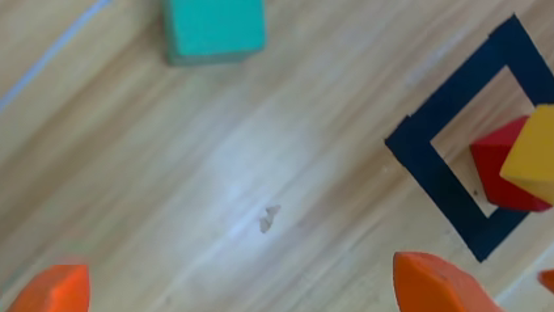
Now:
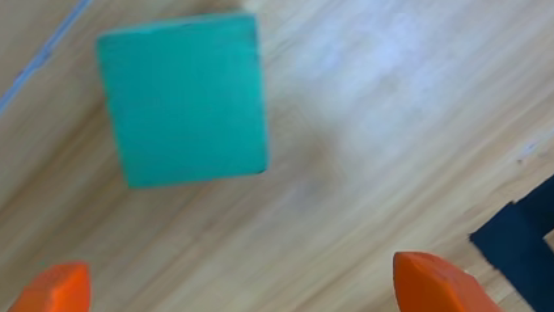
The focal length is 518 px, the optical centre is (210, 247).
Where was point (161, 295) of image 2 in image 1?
[175, 185]
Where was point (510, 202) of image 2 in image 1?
[406, 116]
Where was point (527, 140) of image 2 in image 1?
[411, 73]
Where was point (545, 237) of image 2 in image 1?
[431, 142]
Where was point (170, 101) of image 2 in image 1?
[209, 0]
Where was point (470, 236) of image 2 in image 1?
[385, 141]
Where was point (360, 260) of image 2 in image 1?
[315, 157]
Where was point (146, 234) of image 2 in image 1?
[167, 133]
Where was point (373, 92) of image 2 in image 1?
[317, 36]
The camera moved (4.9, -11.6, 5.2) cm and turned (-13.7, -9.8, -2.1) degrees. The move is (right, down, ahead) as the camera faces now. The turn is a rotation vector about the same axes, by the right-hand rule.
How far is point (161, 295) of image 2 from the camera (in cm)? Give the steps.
Match in image 1: (175, 185)
Lens distortion: small
Without the rotation = (175, 185) rotated by (13.7, 9.8, 2.1) degrees = (270, 53)
Shift in y = 53 − 295 = -242 px
Pixels from centre = 53 − 247 = -194 px
Depth = (focal length × move down − pixels from centre × move ahead) / shift = (518 × (-11.6) − (-194) × 5.2) / (-242) = (-6008.8 − (-1008.8)) / (-242) = -5000 / (-242) = 20.7 cm
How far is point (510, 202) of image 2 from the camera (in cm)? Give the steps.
Match in image 1: (406, 116)
Lens distortion: small
Without the rotation = (406, 116) rotated by (13.7, 9.8, 2.1) degrees = (551, -36)
Shift in y = -36 − 202 = -238 px
Pixels from centre = -36 − 247 = -283 px
Depth = (focal length × move down − pixels from centre × move ahead) / shift = (518 × (-11.6) − (-283) × 5.2) / (-238) = (-6008.8 − (-1471.6)) / (-238) = -4537.2 / (-238) = 19.1 cm
